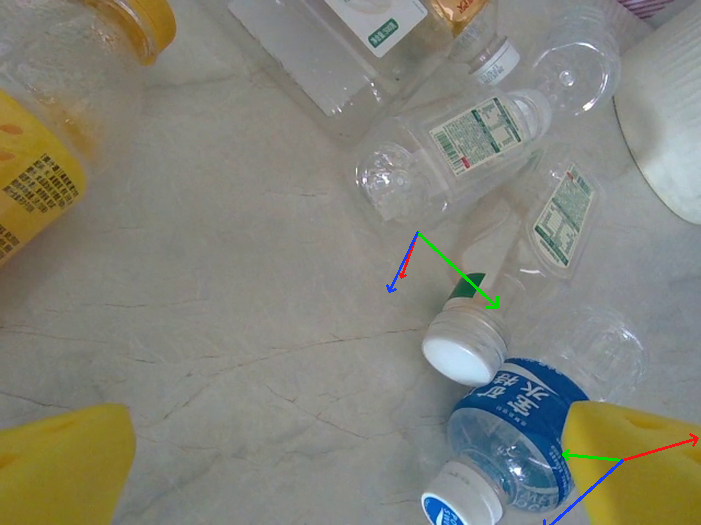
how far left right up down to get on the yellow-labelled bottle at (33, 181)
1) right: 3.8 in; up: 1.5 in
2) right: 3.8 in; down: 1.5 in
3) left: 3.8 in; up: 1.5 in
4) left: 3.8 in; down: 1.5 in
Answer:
3
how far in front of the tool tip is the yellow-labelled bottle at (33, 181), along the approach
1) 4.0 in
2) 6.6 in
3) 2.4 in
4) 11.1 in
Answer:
3
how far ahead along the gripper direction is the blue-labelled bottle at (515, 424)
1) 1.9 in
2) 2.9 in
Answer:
2
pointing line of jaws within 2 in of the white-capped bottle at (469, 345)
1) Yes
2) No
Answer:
2
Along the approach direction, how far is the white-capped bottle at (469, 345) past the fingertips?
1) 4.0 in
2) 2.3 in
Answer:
1
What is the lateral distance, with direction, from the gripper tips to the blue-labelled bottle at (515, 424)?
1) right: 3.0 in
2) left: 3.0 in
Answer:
1
